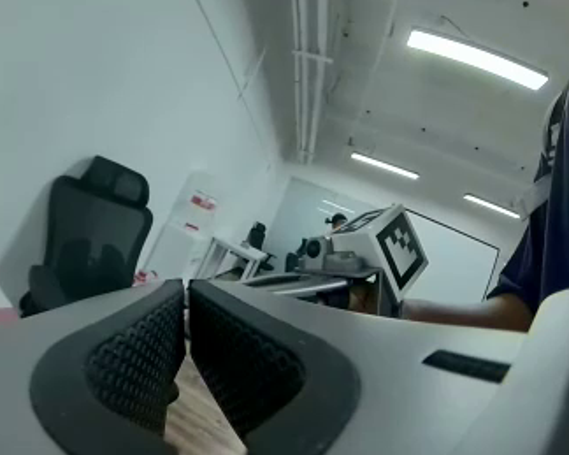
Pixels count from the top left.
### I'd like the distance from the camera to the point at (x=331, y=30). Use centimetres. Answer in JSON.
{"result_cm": 194}

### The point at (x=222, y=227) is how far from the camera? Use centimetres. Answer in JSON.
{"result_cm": 318}

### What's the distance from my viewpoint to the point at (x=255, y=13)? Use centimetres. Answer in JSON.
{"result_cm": 176}

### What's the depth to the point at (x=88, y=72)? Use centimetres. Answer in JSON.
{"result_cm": 70}

